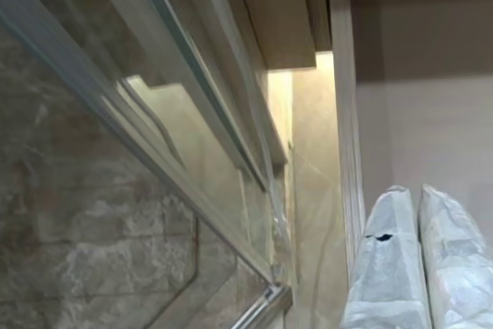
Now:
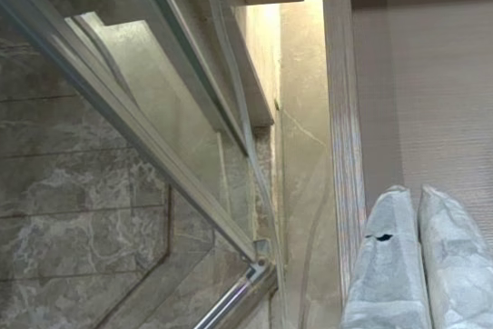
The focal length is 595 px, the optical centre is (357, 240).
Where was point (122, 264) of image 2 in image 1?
[156, 284]
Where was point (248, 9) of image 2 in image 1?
[268, 74]
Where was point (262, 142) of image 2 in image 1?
[278, 179]
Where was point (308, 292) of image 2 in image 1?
[317, 309]
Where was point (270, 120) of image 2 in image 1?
[284, 159]
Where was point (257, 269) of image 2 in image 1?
[274, 290]
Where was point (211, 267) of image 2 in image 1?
[234, 288]
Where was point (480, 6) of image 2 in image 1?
[463, 79]
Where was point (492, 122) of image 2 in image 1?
[471, 177]
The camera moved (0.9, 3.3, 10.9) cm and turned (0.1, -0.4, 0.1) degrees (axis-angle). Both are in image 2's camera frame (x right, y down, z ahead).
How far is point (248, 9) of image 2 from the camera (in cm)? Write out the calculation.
Match in image 1: (268, 74)
Lens distortion: small
Without the rotation = (268, 74) rotated by (-0.1, 0.4, -0.1) degrees = (272, 75)
Disparity in y = 75 − 9 = 66 px
Pixels from centre = 75 − 240 = -165 px
Depth = (focal length × move down − pixels from centre × move ahead) / disparity = (595 × 3.3 − (-165) × 10.9) / 66 = (1963.5 − (-1798.5)) / 66 = 3762 / 66 = 57.0 cm
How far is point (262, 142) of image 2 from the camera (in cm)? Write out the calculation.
Match in image 1: (278, 179)
Lens distortion: small
Without the rotation = (278, 179) rotated by (-0.1, 0.4, -0.1) degrees = (282, 180)
Disparity in y = 180 − 142 = 38 px
Pixels from centre = 180 − 240 = -60 px
Depth = (focal length × move down − pixels from centre × move ahead) / disparity = (595 × 3.3 − (-60) × 10.9) / 38 = (1963.5 − (-654)) / 38 = 2617.5 / 38 = 68.9 cm
